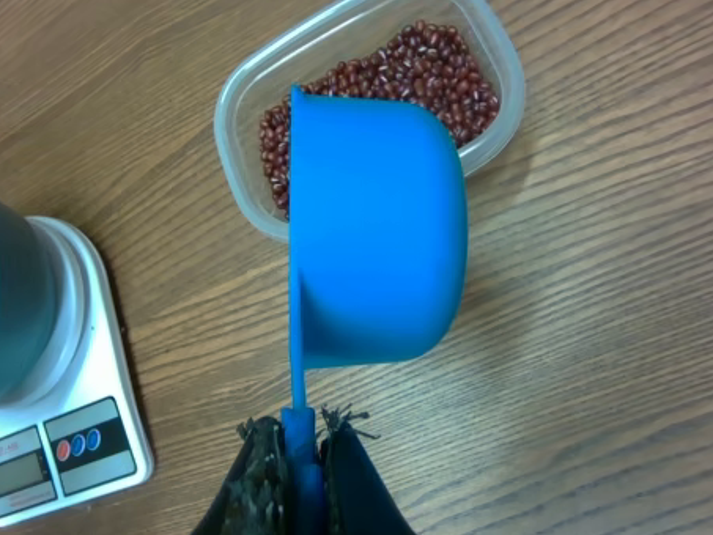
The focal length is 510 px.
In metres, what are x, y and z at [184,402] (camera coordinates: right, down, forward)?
(-0.121, 0.094, 0.351)

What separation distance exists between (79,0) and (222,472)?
41.6 cm

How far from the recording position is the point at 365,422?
0.316 meters

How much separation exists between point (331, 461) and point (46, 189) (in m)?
0.436

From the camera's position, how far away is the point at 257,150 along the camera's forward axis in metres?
0.308

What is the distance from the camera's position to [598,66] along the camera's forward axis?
0.306m

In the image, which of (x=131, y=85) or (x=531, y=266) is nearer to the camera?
(x=531, y=266)

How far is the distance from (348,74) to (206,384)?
0.225 meters

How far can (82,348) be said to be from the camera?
349 mm

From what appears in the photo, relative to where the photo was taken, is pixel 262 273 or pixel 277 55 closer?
pixel 277 55

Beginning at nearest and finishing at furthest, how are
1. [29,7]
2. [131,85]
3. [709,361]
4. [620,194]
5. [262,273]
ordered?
[709,361], [620,194], [262,273], [131,85], [29,7]

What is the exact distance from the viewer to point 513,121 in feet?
0.802

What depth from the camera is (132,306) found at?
1.221 feet

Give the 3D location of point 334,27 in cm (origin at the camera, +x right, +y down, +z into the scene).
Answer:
(-1.3, -13.5, 28.4)

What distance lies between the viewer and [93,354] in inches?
13.77

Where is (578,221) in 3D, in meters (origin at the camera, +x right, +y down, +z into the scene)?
(0.125, -0.026, 0.298)

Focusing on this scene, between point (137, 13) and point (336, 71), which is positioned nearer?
point (336, 71)

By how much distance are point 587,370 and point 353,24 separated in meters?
0.231

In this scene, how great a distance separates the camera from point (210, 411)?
1.131ft

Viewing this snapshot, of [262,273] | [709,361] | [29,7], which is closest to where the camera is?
[709,361]

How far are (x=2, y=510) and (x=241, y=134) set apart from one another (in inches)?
13.12

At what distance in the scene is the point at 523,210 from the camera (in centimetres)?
30.7

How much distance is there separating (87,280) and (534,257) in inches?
11.94
